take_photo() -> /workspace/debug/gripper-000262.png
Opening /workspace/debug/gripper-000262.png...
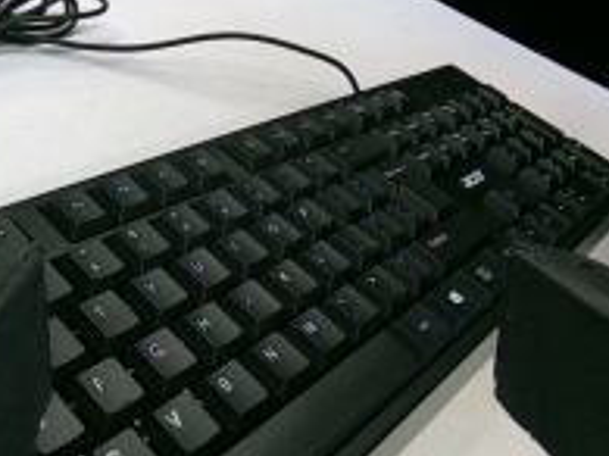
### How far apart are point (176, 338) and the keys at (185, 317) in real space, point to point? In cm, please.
1.5 cm

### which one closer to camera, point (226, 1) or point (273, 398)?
Point (273, 398)

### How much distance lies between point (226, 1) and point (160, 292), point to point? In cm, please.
30.0 cm

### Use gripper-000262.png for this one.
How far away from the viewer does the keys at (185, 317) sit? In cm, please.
20.1 cm

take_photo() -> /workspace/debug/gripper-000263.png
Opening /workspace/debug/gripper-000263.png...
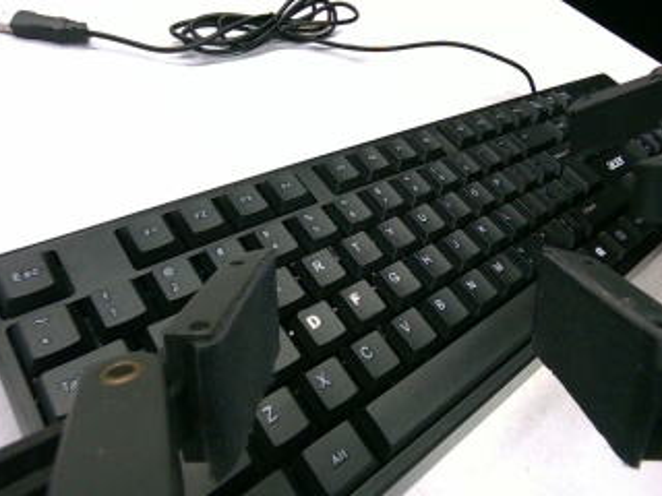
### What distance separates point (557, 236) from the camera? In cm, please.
21.1 cm

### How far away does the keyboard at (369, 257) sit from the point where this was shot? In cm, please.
17.8 cm

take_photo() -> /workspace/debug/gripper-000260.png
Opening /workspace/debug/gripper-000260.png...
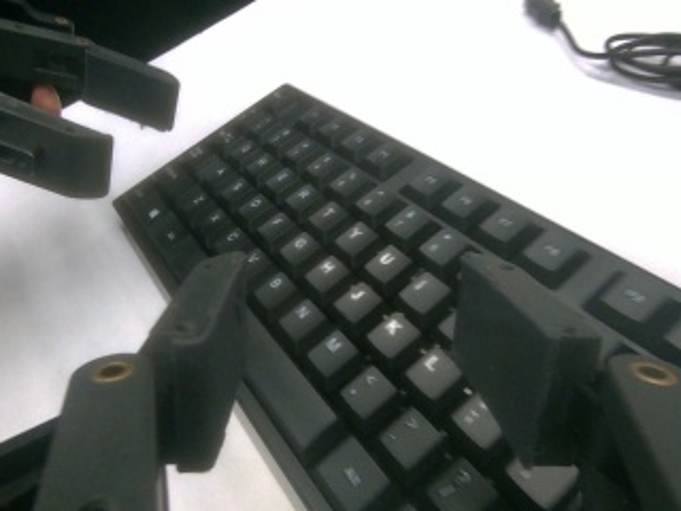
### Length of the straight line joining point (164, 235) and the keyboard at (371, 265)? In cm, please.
10.7 cm

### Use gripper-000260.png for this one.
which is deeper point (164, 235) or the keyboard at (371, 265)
Point (164, 235)

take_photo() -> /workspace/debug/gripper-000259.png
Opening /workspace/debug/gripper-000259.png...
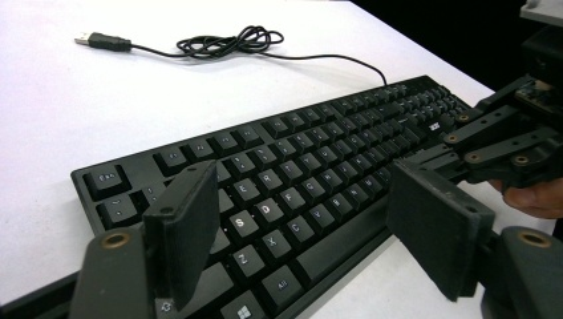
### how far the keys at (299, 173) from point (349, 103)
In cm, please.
12.2 cm

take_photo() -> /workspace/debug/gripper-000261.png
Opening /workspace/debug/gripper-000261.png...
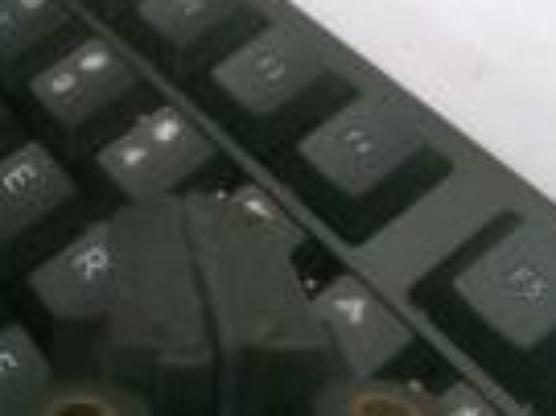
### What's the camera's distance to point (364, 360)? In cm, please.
11.4 cm

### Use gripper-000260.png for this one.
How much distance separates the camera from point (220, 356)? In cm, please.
7.3 cm

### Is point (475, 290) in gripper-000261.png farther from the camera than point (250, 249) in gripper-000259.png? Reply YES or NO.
NO

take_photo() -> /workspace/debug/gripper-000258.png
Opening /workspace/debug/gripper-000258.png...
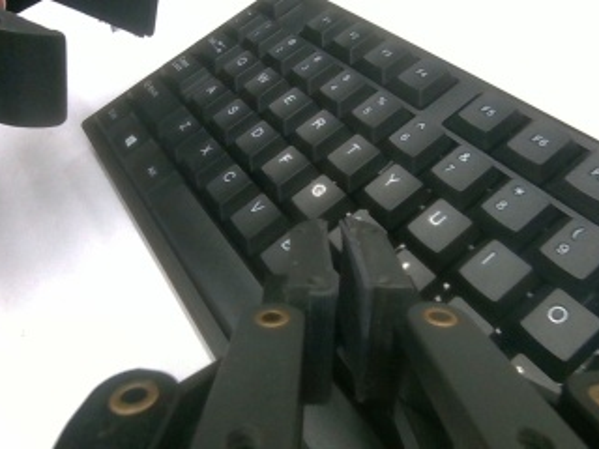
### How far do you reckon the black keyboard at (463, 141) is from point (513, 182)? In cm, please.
2.1 cm

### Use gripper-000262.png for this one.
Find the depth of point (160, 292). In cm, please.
19.8 cm

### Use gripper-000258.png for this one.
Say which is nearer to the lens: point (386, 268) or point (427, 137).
Point (386, 268)

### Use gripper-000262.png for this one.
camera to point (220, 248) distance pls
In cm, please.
22.3 cm

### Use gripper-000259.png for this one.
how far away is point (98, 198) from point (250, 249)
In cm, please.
8.5 cm

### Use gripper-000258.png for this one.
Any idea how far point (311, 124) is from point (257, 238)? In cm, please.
4.8 cm

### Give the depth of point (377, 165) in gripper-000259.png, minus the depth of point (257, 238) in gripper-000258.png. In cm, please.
10.6 cm

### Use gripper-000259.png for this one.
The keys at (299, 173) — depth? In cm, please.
20.1 cm

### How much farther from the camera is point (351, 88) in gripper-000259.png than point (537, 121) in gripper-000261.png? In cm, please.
19.4 cm

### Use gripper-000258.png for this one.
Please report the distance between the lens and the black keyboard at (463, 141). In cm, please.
12.9 cm

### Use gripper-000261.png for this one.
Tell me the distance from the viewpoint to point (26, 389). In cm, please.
11.2 cm

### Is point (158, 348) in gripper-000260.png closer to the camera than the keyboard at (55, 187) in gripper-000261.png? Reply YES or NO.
YES

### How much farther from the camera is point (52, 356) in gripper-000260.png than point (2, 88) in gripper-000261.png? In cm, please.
6.8 cm

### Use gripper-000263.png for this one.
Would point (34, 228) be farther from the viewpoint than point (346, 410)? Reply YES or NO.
YES

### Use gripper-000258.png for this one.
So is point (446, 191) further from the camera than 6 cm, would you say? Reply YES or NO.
YES

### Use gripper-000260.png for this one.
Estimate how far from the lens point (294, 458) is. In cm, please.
14.3 cm

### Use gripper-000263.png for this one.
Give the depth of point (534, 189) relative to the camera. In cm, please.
23.8 cm

